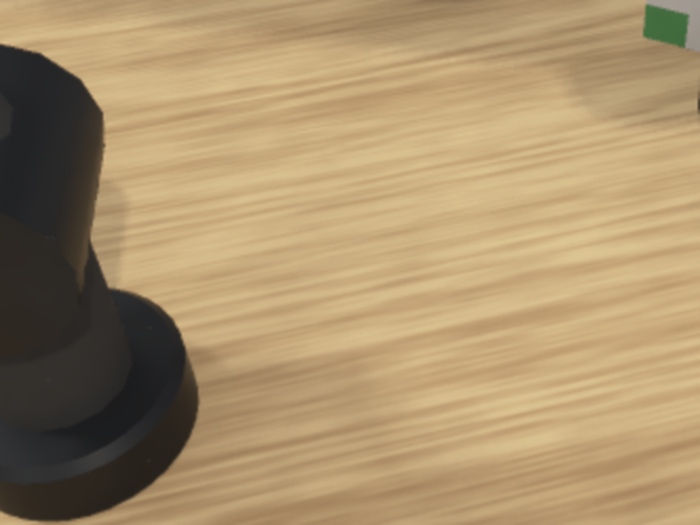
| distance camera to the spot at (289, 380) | 0.489 m |
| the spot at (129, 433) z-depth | 0.437 m |
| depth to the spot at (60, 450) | 0.435 m |
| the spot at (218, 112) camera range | 0.618 m |
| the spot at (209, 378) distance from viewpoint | 0.494 m |
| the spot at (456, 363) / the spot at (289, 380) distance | 0.071 m |
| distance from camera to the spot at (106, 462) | 0.433 m |
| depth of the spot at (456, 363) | 0.484 m |
